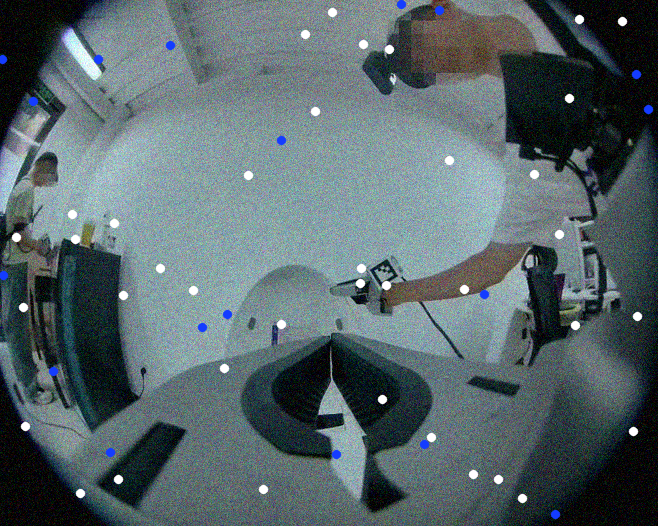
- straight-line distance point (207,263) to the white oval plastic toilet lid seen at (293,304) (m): 0.44
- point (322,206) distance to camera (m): 0.68
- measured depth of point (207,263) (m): 0.59
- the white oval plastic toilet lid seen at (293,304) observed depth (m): 0.54
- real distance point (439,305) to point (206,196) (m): 1.32
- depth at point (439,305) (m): 0.70
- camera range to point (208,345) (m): 0.54
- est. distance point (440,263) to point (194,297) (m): 1.23
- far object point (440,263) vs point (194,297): point (440,263)
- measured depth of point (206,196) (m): 0.62
